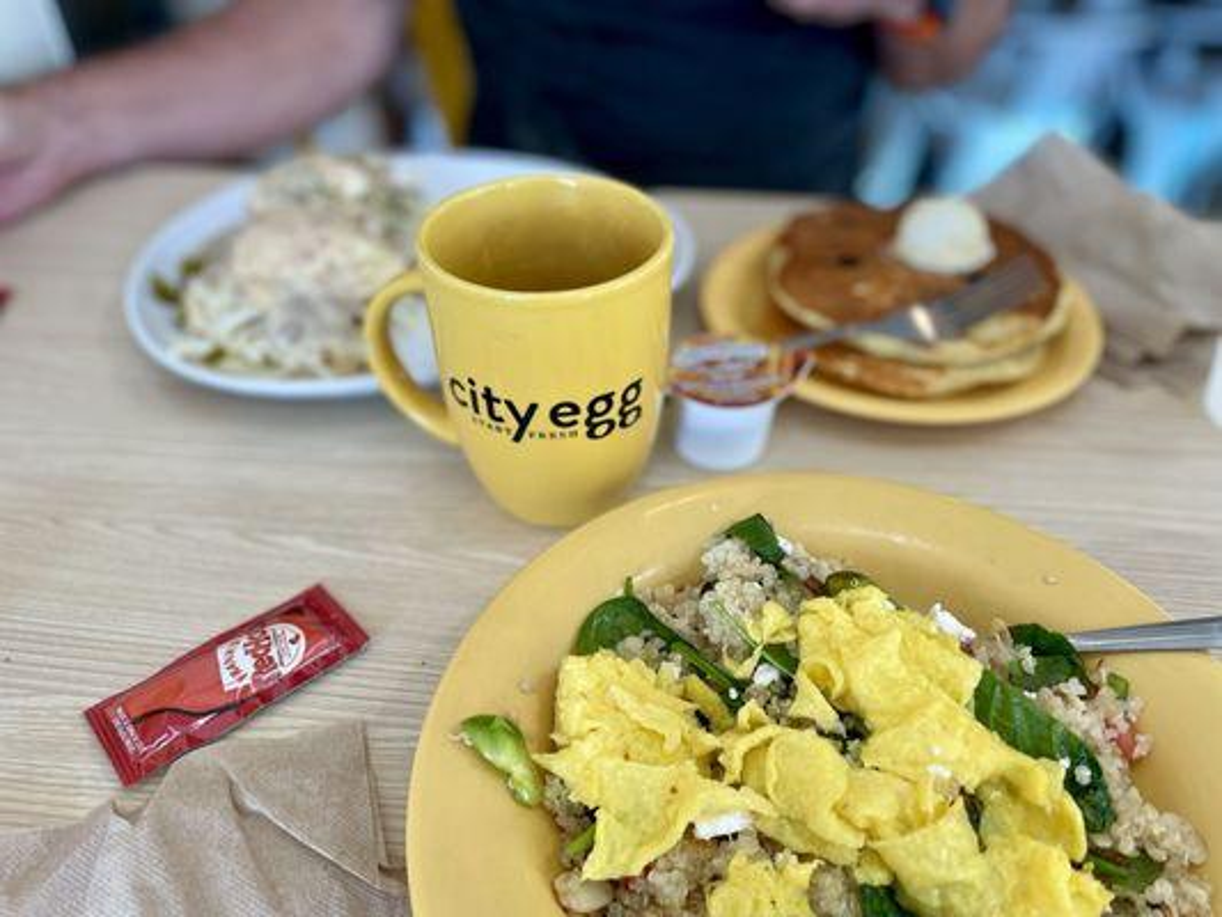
[request] The yellow coffee mug at x=539, y=340 width?
[reply] 10.3 cm
[request] How long is the yellow plate at x=984, y=404 please?
[reply] 16.1 cm
[request] What is the true length of the white plate at x=235, y=214, not its size in pixels?
[reply] 25.9 cm
